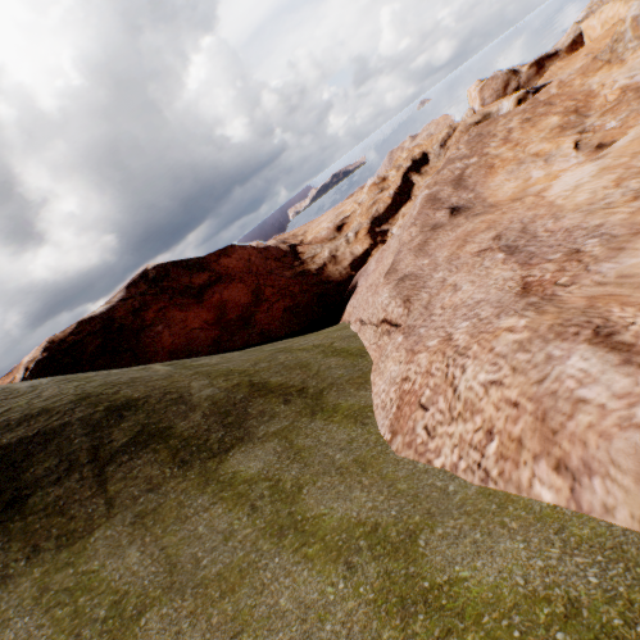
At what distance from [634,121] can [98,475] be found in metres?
23.5

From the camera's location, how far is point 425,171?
42.0 m

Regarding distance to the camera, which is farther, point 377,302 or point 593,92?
point 593,92

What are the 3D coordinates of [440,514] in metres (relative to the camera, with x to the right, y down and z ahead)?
(1.79, 2.88, 5.80)

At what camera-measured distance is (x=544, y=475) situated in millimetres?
5139

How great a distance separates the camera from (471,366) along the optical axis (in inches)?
293

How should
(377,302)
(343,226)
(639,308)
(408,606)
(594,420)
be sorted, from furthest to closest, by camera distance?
1. (343,226)
2. (377,302)
3. (639,308)
4. (594,420)
5. (408,606)

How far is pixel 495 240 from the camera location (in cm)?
1268

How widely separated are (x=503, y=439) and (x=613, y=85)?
2598cm

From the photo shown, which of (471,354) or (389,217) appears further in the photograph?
(389,217)

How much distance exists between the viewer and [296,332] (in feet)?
89.4

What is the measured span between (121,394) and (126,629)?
8.60m

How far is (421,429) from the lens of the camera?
777 centimetres

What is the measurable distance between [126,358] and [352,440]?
17.5m

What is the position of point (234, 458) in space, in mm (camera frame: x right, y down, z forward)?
(-2067, 3398, 10018)

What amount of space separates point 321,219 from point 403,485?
49428mm

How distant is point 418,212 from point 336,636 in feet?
66.7

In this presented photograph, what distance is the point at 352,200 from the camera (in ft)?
173

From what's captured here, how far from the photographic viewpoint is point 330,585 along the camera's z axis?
539 centimetres

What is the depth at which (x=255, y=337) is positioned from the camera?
2695 centimetres

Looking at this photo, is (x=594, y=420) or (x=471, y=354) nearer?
(x=594, y=420)

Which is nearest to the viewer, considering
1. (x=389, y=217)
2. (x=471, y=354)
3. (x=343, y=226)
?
(x=471, y=354)

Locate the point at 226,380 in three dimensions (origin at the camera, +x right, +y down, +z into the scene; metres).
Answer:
(-3.13, 2.07, 14.07)
